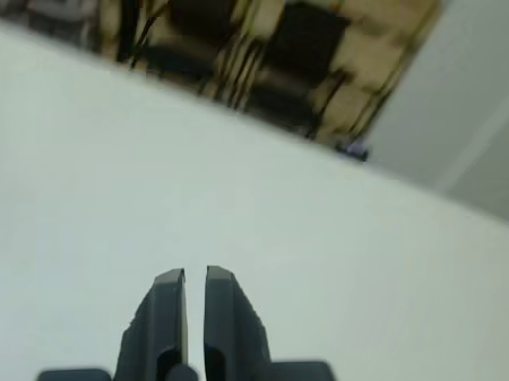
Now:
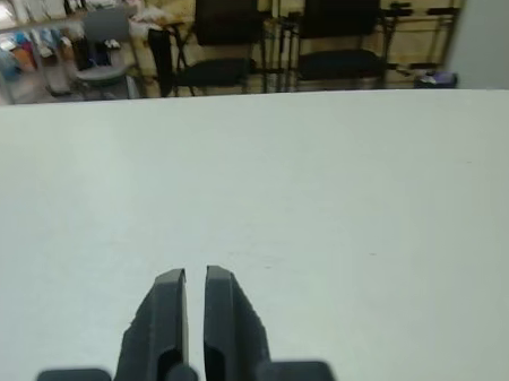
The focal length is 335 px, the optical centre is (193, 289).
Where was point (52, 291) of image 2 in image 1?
[29, 268]
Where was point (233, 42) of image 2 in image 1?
[200, 41]
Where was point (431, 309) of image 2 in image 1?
[356, 363]
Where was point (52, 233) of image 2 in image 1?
[24, 199]
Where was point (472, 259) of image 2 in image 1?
[383, 328]
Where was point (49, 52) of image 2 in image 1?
out of view
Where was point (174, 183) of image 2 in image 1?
[156, 185]
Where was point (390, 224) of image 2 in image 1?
[332, 283]
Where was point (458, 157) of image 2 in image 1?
[380, 240]
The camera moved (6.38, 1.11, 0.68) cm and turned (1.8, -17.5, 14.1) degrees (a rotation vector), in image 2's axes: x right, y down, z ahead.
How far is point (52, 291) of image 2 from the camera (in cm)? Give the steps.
Match in image 1: (29, 268)
Lens distortion: small
Corrected for the turn = (29, 268) rotated by (-1.8, 17.5, -14.1) degrees = (143, 305)
Disparity in x = 143 - 52 = 91 px
Pixels from centre = 143 - 193 = -50 px
Depth = (focal length × move right - pixels from centre × move ahead) / disparity = (335 × 6.38 - (-50) × 0.68) / 91 = (2137.3 - (-34)) / 91 = 2171.3 / 91 = 23.9 cm
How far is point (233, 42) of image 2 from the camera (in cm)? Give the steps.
Match in image 1: (200, 41)
Lens distortion: small
Corrected for the turn = (200, 41) rotated by (-1.8, 17.5, -14.1) degrees = (242, 44)
Disparity in x = 242 - 233 = 9 px, too small to triangulate
Depth ≈ 232.5 cm
